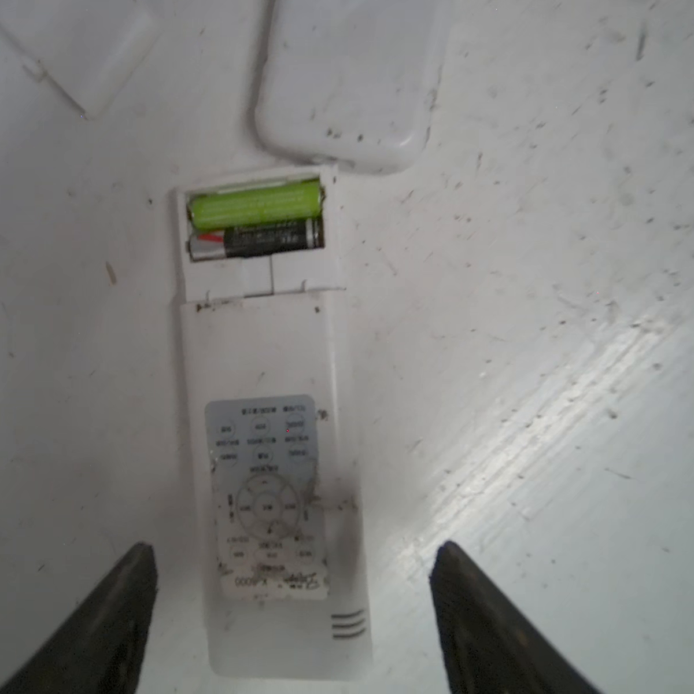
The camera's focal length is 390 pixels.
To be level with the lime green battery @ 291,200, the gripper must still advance 6.3cm.
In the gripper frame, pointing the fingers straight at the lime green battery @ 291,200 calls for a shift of 0.2cm right and 6.9cm up.
